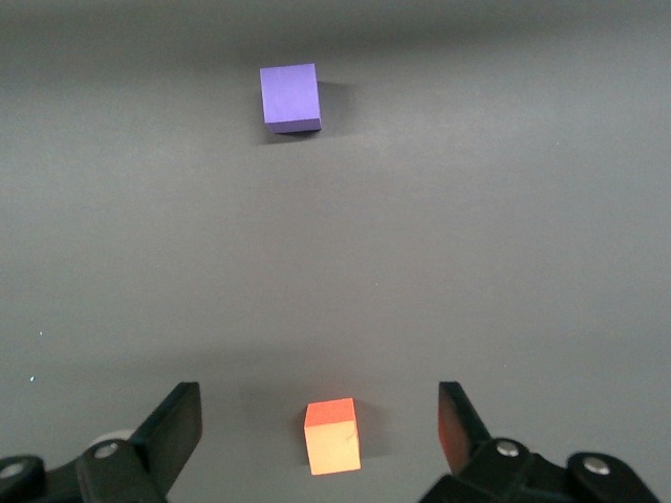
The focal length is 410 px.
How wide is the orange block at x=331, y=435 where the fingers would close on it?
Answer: 6.1cm.
